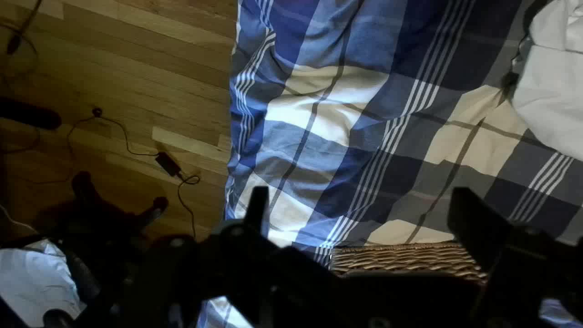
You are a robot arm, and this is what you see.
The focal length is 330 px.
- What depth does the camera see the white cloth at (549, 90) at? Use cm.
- 43.7 centimetres
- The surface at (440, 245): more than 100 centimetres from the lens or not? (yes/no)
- No
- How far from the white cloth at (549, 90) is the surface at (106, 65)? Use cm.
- 143.0 centimetres
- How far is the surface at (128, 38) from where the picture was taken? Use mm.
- 1272 millimetres
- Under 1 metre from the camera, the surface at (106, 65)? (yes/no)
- No
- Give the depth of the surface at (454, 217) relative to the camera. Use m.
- 0.157 metres
